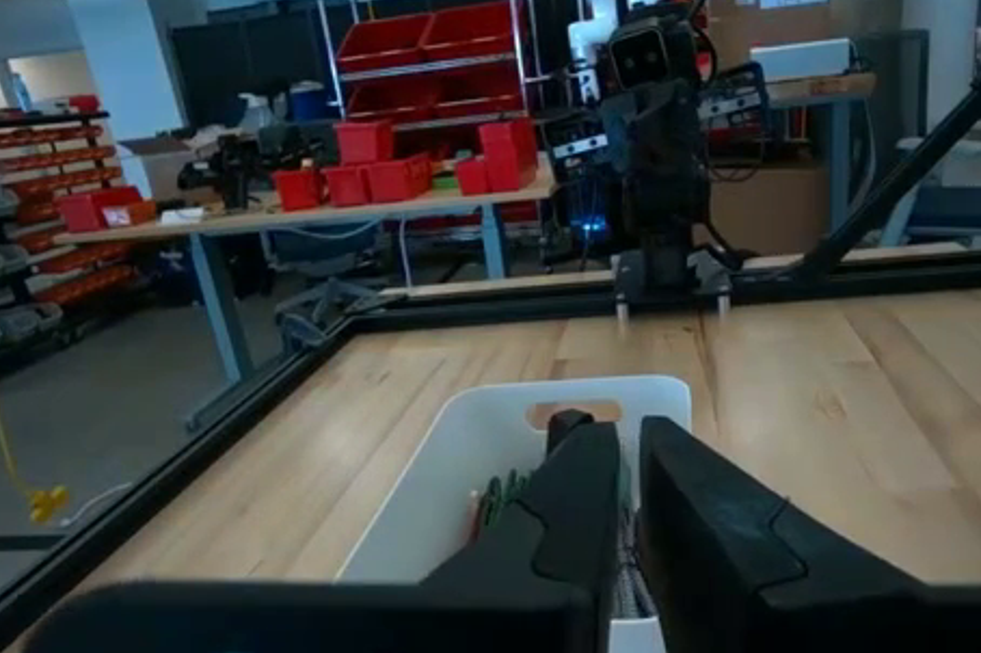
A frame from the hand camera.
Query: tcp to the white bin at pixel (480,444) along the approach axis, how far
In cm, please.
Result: 28.6 centimetres from the fingertips.
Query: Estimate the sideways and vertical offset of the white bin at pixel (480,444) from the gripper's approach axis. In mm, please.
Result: You'd move 70 millimetres to the left and 157 millimetres down.
